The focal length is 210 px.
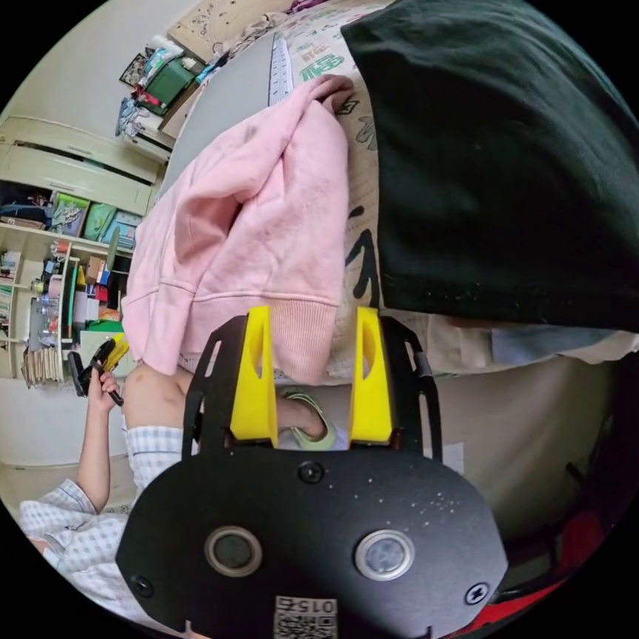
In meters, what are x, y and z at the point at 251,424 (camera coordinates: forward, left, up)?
(0.063, 0.023, -0.035)

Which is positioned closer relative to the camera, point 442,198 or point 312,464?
point 312,464

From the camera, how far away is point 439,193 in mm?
118

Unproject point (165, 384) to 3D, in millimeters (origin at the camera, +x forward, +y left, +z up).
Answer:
(358, 326, -141)

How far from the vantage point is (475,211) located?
0.339 feet

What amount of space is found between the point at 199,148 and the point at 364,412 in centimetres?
63.8

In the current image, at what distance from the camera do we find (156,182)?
192.6 centimetres

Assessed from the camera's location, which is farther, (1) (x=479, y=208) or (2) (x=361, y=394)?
(1) (x=479, y=208)

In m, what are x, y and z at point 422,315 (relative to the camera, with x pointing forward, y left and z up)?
(0.176, -0.093, 0.003)

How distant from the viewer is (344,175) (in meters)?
0.18

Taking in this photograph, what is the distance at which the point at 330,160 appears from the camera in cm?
17.1

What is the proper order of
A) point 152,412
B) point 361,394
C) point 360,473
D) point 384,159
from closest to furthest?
point 360,473 < point 361,394 < point 384,159 < point 152,412

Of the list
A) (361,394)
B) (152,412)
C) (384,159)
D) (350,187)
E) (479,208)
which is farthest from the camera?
(152,412)

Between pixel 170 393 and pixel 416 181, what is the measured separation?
0.52m

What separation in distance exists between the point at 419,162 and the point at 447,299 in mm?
108

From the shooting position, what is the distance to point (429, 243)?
0.13m

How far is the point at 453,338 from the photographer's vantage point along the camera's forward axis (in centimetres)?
16.2

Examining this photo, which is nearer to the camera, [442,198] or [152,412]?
[442,198]

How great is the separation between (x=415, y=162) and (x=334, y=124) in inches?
4.93

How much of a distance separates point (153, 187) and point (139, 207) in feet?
1.27

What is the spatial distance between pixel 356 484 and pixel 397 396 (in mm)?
37

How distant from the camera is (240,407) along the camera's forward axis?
0.219ft

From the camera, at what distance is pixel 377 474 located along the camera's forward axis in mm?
45
